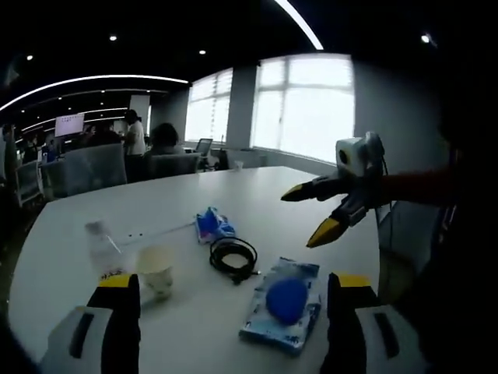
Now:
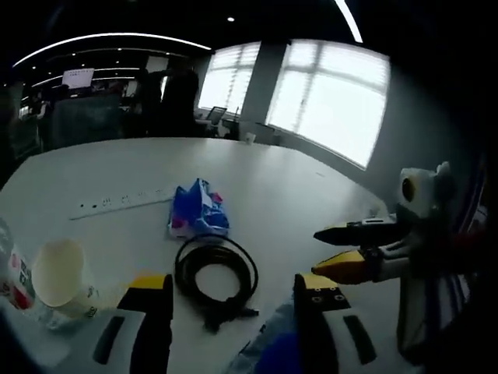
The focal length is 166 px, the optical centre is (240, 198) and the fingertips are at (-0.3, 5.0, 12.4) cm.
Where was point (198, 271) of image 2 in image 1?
[223, 257]
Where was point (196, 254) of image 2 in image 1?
[220, 248]
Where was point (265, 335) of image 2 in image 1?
[267, 281]
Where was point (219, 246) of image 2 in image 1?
[232, 243]
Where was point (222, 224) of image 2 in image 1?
[231, 231]
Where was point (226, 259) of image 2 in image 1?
[237, 249]
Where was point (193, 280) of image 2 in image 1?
[221, 261]
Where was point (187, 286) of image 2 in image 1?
[219, 263]
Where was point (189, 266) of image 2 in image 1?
[218, 254]
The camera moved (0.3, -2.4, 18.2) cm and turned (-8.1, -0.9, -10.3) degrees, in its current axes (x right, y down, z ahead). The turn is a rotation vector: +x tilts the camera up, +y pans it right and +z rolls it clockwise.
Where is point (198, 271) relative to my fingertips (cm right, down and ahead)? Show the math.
Same point in image 1: (223, 257)
Lens distortion: too large to triangulate
Estimated depth ≈ 21.1 cm
Right of the camera ≈ -5.9 cm
Down from the camera ≈ 10.3 cm
Offset = (right, down, depth) - fingertips = (-5.9, 10.3, 21.1) - (-0.3, 5.0, 12.4) = (-5.6, 5.3, 8.7) cm
Would the fingertips close on that exact spot? no
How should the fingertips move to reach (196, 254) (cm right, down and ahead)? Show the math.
Same point in image 1: (220, 248)
Lens distortion: small
Without the rotation = (220, 248) rotated by (8.1, 0.9, 10.3) degrees = (217, 219)
Disparity in y = 219 - 254 = -35 px
Pixels from centre = 219 - 198 = 21 px
Depth = (focal length · move down - pixels from centre · move ahead) / disparity = (166 · (-2.4) - 21 · 18.2) / (-35) = (-398.4 - 382.2) / (-35) = -780.6 / (-35) = 22.3 cm
Right of the camera ≈ -6.3 cm
Down from the camera ≈ 8.0 cm
Offset = (right, down, depth) - fingertips = (-6.3, 8.0, 22.3) - (-0.3, 5.0, 12.4) = (-6.0, 3.0, 9.9) cm
Would the fingertips close on that exact spot? no
